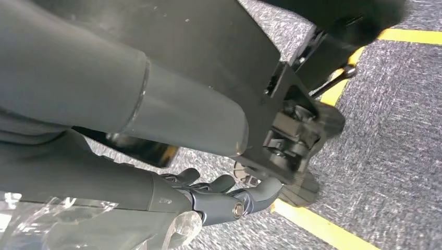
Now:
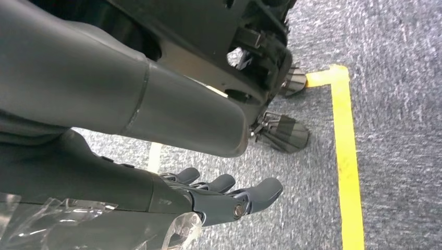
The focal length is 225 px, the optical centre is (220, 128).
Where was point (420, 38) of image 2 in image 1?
out of view
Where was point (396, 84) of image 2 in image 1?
out of view
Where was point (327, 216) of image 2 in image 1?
out of view
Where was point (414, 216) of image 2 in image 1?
out of view
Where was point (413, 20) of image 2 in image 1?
out of view
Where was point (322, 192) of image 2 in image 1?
out of view
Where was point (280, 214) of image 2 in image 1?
out of view
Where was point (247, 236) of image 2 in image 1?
out of view
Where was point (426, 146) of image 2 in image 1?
out of view
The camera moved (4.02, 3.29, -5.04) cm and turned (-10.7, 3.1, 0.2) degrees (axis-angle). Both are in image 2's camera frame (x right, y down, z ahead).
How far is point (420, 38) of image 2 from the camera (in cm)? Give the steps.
In image 1: out of view, so can't triangulate
Depth ≈ 45.0 cm
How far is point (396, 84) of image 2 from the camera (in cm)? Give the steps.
In image 1: out of view, so can't triangulate
Depth ≈ 44.6 cm
